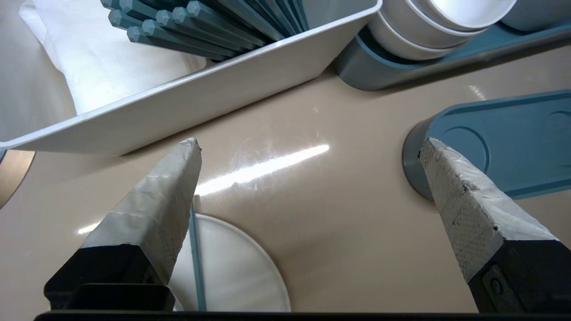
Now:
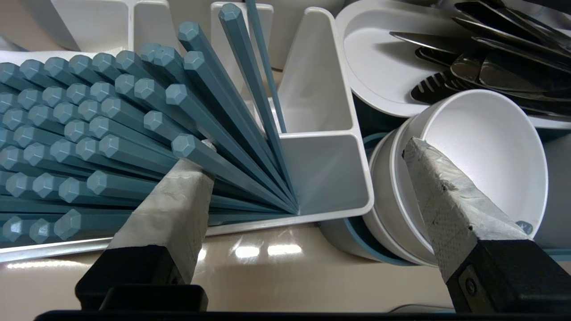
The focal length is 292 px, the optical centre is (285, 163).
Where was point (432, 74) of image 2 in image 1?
out of view
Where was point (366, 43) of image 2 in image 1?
out of view
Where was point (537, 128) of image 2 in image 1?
out of view
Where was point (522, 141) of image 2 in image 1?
out of view
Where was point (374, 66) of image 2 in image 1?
out of view
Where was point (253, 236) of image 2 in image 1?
[285, 95]
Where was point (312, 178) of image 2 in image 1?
[324, 19]
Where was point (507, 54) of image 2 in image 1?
out of view
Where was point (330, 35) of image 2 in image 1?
out of view
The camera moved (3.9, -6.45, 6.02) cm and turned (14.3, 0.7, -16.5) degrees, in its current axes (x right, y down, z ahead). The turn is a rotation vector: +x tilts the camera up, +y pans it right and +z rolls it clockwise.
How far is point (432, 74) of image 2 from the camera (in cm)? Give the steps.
Same point in image 1: out of view, so can't triangulate
Estimated depth ≈ 26.5 cm
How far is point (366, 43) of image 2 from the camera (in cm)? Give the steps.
Same point in image 1: out of view, so can't triangulate
Estimated depth ≈ 25.9 cm
